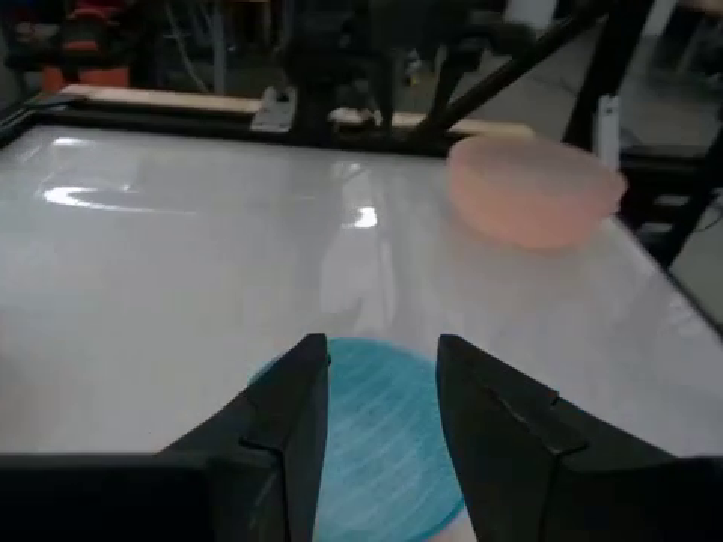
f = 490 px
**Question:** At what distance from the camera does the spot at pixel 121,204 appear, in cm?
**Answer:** 49.1 cm

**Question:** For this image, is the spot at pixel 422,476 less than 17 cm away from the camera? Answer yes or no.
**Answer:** no

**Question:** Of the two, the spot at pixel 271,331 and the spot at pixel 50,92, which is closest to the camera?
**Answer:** the spot at pixel 271,331

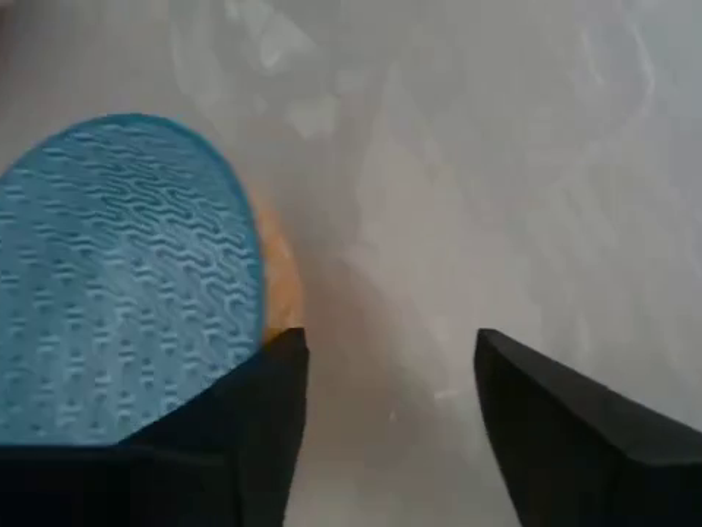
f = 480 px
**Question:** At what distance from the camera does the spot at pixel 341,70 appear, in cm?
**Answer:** 18.8 cm

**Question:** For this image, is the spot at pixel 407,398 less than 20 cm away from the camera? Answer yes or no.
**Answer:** yes

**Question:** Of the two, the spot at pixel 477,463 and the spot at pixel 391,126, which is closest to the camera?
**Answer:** the spot at pixel 477,463

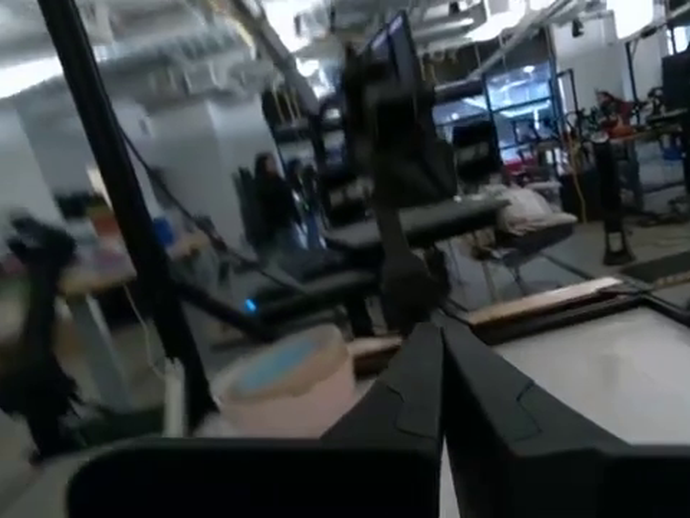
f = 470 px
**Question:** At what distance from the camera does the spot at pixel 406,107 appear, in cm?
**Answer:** 45.5 cm

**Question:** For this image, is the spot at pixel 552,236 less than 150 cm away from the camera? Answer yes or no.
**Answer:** no

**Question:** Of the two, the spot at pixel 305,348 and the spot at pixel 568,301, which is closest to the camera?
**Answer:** the spot at pixel 305,348

